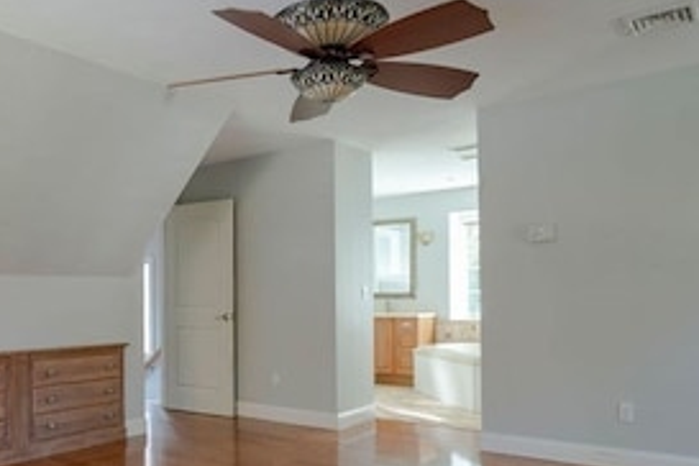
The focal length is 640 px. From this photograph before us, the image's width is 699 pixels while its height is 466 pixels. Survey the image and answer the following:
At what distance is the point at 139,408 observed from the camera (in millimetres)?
5090

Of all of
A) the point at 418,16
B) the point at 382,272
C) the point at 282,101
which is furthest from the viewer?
the point at 382,272

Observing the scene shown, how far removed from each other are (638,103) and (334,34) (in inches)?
114

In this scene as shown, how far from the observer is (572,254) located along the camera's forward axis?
16.0 ft

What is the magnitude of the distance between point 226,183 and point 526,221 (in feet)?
9.27

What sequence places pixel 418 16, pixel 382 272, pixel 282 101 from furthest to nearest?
pixel 382 272 → pixel 282 101 → pixel 418 16

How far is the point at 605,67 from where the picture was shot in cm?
448

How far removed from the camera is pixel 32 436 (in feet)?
13.6

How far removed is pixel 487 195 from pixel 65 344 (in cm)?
344

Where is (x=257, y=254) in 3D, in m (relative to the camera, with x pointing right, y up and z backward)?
(-0.95, -0.23, -6.06)

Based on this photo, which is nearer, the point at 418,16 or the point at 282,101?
the point at 418,16

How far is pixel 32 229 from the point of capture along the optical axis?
4044 millimetres

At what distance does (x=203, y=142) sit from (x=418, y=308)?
5159 mm

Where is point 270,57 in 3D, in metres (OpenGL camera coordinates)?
(-0.48, 0.95, -3.60)

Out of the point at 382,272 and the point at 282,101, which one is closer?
the point at 282,101

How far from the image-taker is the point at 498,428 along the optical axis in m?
4.92

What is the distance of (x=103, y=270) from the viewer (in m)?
4.93

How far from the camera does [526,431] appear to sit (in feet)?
15.9

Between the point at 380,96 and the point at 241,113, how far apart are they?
3.26ft

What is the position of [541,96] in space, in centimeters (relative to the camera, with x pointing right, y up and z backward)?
(124, 92, -497)

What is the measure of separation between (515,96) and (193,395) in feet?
12.9

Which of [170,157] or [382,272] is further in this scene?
[382,272]

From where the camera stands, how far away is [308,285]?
19.0 feet
